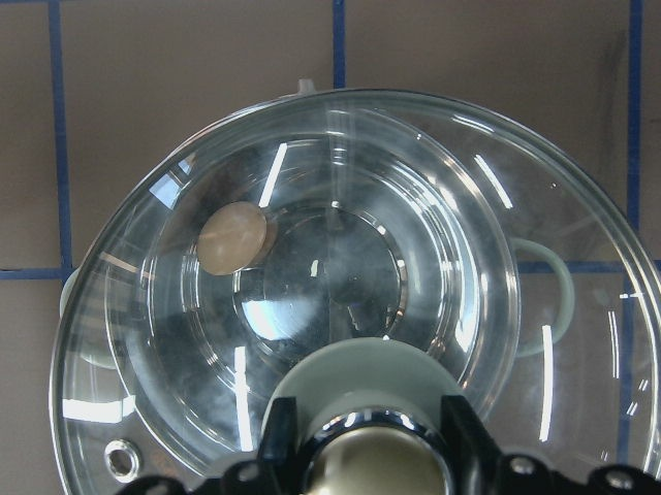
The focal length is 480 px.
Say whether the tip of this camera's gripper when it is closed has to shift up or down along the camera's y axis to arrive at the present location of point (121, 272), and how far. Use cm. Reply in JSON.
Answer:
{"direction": "up", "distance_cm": 4.8}

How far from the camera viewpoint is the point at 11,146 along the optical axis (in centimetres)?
41.1

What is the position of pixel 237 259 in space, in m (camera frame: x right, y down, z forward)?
(-0.060, 0.009, 0.288)

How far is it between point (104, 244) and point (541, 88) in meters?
0.354

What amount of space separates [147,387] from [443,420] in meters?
0.151

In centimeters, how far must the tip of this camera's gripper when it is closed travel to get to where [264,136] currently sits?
12.1

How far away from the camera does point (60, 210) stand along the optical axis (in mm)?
413

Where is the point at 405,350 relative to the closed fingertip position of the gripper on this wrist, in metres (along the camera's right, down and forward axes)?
(0.012, -0.024, 0.001)

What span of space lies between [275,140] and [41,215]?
0.309 metres

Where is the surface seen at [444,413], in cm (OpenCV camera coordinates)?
(3.4, 5.3, 15.0)

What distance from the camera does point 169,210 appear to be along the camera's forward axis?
0.215 meters

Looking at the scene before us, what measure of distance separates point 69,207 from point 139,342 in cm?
24.0

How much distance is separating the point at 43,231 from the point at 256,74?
0.754 feet

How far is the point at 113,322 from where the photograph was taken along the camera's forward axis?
21.3cm

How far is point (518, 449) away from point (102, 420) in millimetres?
307

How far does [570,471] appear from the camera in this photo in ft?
1.256

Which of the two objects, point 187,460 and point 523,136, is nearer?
point 523,136

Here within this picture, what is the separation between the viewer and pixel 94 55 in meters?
0.404

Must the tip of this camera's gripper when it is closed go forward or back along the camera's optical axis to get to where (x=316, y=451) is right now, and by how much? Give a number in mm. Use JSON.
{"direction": "back", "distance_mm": 35}

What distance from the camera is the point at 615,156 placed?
39.3 centimetres

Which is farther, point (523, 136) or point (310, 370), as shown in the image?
point (523, 136)

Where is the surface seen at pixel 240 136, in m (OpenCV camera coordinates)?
(-0.040, -0.045, 0.200)

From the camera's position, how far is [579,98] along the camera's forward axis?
39.2cm

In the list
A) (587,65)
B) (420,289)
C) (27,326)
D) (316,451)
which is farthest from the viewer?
(27,326)

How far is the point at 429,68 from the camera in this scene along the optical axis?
0.395 m

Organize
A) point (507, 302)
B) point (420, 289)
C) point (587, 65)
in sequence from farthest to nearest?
1. point (587, 65)
2. point (420, 289)
3. point (507, 302)

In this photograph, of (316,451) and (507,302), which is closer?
(316,451)
